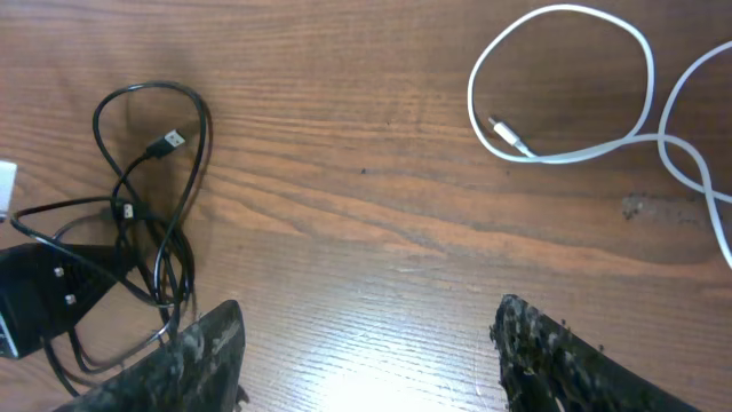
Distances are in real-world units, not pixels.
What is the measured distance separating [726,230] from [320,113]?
25.9 cm

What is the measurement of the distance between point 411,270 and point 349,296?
1.92 inches

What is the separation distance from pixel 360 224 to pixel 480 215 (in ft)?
0.271

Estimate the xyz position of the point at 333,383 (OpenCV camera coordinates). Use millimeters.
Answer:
(-21, 127, 262)

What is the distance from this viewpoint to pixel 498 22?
24.9 centimetres

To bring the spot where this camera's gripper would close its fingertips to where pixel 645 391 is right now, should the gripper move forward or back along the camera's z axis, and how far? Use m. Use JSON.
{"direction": "back", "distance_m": 0.041}

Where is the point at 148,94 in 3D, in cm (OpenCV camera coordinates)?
(-20.6, -10.5, 35.3)

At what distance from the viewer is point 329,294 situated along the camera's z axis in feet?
0.885

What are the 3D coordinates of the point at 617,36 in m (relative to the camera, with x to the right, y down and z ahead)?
(0.155, -0.103, 0.224)

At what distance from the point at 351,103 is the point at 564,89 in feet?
0.470

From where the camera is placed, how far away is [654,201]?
0.209 metres

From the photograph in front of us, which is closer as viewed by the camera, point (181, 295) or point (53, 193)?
point (181, 295)

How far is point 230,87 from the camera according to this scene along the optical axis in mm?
320

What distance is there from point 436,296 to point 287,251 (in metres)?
0.116

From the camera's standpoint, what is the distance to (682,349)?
198 mm

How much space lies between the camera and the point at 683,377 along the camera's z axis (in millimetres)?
197

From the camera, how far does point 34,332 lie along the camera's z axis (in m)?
0.233

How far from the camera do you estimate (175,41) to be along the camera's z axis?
1.143 feet

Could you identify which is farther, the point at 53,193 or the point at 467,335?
the point at 53,193

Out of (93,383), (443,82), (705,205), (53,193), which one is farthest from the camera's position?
(53,193)

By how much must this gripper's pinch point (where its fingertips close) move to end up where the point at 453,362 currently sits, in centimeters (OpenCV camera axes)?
(5.8, 6.6, 14.2)

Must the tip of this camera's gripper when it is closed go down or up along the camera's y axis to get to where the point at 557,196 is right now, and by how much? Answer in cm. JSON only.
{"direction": "up", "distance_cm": 4.0}

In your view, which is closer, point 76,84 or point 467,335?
point 467,335

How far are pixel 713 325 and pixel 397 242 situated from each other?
177 mm

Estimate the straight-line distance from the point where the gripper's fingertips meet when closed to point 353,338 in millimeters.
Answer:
176

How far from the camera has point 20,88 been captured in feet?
1.390

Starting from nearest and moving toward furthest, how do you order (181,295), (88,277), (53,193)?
(88,277) → (181,295) → (53,193)
